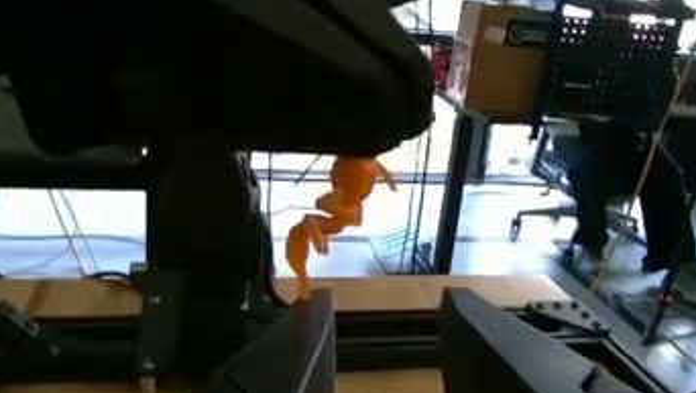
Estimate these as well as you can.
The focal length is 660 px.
[request] Guess how far the spot at 127,308 is from the lens. [mm]
[reply] About 635 millimeters
[request] How far away from the viewer does the spot at 314,21 sit (mm)?
[reply] About 94 millimeters
[request] So is the spot at 41,349 further from the camera than 1000 millimeters, would you say? True or false?
[reply] False
[request] Determine the distance from the spot at 564,261 to the spot at 674,161. [mm]
[reply] About 649 millimeters
[request] Can you tell if the spot at 123,84 is closer to the camera than the spot at 674,161? True or false?
[reply] True
[request] What's the depth of the spot at 564,261 in this frame (mm)?
[reply] About 3072 millimeters
[request] The spot at 176,123 is how far from the camera (mm)?
[reply] About 115 millimeters
